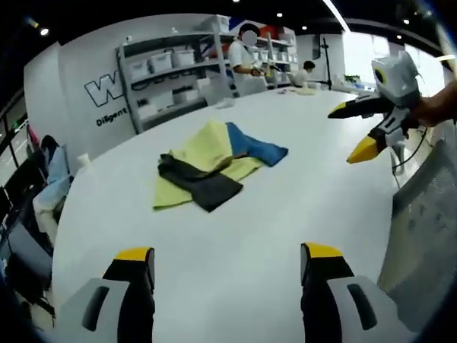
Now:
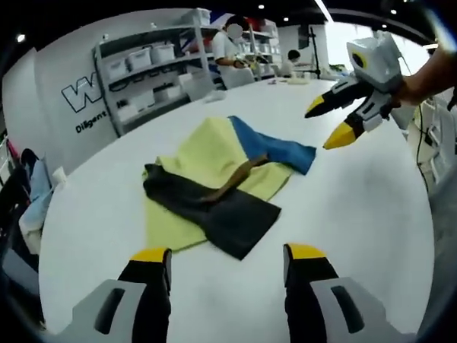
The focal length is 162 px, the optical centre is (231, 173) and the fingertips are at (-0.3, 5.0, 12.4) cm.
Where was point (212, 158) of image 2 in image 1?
[207, 152]
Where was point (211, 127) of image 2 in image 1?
[210, 130]
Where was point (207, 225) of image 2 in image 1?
[194, 191]
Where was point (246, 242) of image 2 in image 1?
[215, 202]
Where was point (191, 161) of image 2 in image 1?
[193, 153]
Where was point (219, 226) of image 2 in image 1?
[201, 192]
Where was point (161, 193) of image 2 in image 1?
[169, 172]
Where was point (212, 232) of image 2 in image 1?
[196, 195]
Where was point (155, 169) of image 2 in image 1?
[167, 157]
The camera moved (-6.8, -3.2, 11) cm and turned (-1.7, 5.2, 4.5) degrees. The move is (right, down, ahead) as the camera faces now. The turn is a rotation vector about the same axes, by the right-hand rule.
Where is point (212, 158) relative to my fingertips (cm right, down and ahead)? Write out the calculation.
Same point in image 1: (207, 152)
Lens distortion: small
Without the rotation = (207, 152) rotated by (1.7, -5.2, -4.5) degrees = (190, 149)
Disparity in x = 190 - 212 = -22 px
Pixels from centre = 190 - 231 = -41 px
Depth = (focal length · move right - pixels from centre · move ahead) / disparity = (162 · (-6.8) - (-41) · 11) / (-22) = (-1101.6 - (-451)) / (-22) = -650.6 / (-22) = 29.6 cm
Right of the camera = (x - centre x) · depth / focal length = (212 - 231) · 29.6 / 162 = -3.5 cm
Down from the camera = (y - centre y) · depth / focal length = (158 - 173) · 29.6 / 162 = -2.7 cm
From the fingertips = (right, down, depth) - fingertips = (-3.5, -2.7, 29.6) - (-0.3, 5.0, 12.4) = (-3.2, -7.7, 17.2) cm
If I closed now, would that point be between the fingertips? no
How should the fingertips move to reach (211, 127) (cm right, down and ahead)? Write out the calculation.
Same point in image 1: (210, 130)
Lens distortion: small
Without the rotation = (210, 130) rotated by (1.7, -5.2, -4.5) degrees = (191, 126)
Disparity in x = 191 - 211 = -20 px
Pixels from centre = 191 - 231 = -40 px
Depth = (focal length · move right - pixels from centre · move ahead) / disparity = (162 · (-6.8) - (-40) · 11) / (-20) = (-1101.6 - (-440)) / (-20) = -661.6 / (-20) = 33.1 cm
Right of the camera ≈ -4.3 cm
Down from the camera ≈ -9.6 cm
From the fingertips = (right, down, depth) - fingertips = (-4.3, -9.6, 33.1) - (-0.3, 5.0, 12.4) = (-4.0, -14.6, 20.7) cm
If I closed now, would that point be between the fingertips? no
